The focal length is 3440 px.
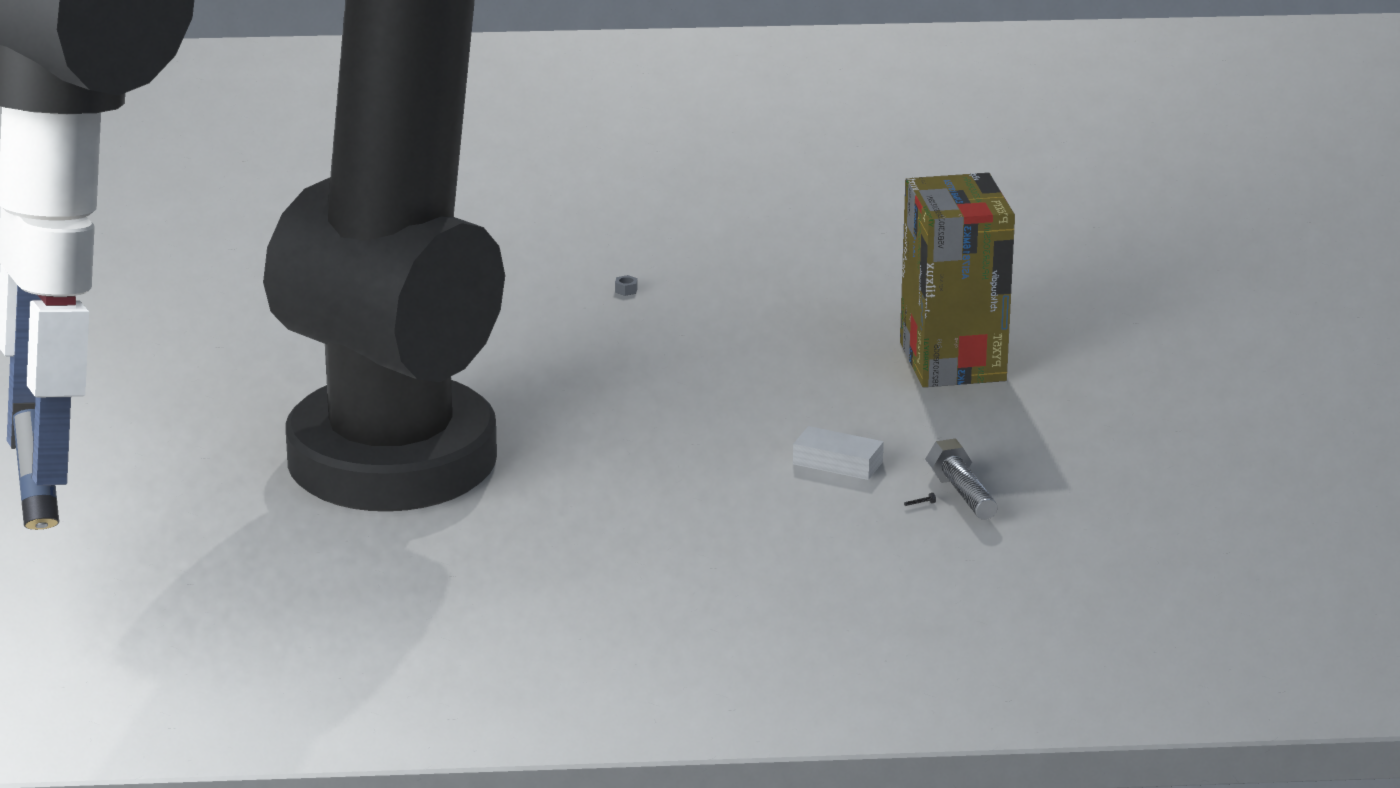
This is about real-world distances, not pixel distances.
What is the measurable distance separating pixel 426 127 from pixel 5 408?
412 mm

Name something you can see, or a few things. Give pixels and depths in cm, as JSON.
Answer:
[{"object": "nut", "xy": [626, 285], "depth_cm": 256.0}, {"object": "battery", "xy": [32, 494], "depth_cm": 204.4}]

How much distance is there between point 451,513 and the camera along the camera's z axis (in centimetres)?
227.4

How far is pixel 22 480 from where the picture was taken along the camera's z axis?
2.050 m

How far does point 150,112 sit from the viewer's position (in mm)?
2869

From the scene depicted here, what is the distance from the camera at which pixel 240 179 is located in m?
2.749

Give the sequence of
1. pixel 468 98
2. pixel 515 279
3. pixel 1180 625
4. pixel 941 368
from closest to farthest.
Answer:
pixel 1180 625, pixel 941 368, pixel 515 279, pixel 468 98

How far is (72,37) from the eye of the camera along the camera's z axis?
75.71 inches

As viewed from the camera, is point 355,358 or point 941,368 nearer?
point 355,358

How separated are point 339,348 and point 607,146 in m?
0.597

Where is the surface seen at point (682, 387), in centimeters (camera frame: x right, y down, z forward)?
(-1.2, -0.5, 243.4)

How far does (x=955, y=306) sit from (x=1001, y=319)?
36mm

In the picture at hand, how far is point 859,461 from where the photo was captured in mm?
2312

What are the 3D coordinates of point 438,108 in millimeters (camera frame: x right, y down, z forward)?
(-167, -182, 2200)

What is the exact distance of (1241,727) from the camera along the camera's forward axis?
204.9 centimetres

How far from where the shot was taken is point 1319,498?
2295 millimetres

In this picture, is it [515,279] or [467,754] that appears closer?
[467,754]

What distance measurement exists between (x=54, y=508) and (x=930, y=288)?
0.663m
